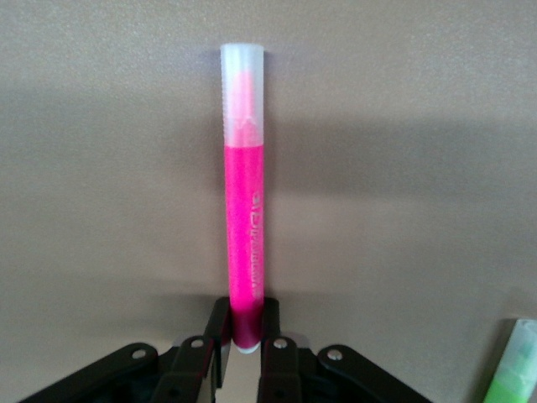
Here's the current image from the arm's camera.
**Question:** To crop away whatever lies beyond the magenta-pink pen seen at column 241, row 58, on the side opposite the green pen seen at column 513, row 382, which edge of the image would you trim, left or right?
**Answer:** Left.

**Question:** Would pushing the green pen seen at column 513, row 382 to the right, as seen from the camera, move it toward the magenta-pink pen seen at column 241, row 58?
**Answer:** No.

